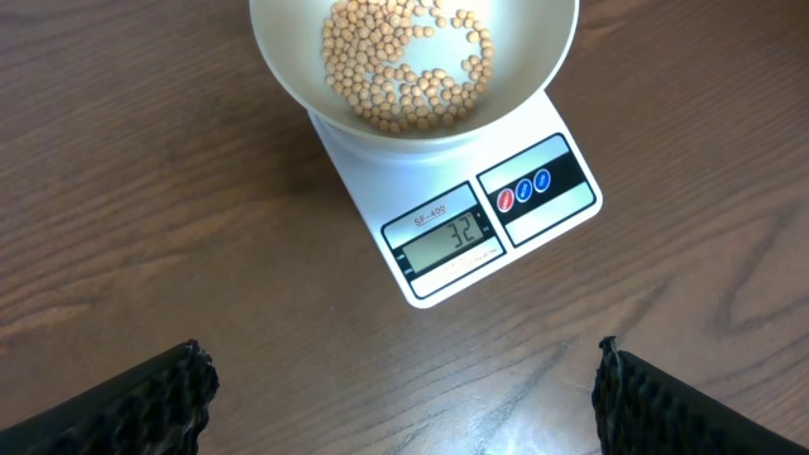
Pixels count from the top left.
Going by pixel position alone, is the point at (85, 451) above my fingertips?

Nope.

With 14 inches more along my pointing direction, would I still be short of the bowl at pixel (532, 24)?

Nope.

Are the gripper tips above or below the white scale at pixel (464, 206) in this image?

Below.

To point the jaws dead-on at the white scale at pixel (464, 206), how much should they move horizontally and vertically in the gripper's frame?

Right: 1.5 inches; down: 1.4 inches.

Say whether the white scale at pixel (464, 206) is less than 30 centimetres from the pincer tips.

Yep.

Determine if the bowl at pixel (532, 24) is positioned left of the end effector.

Nope.

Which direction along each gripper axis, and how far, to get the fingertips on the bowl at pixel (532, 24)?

Right: 2.9 inches; up: 2.9 inches; forward: 7.8 inches.

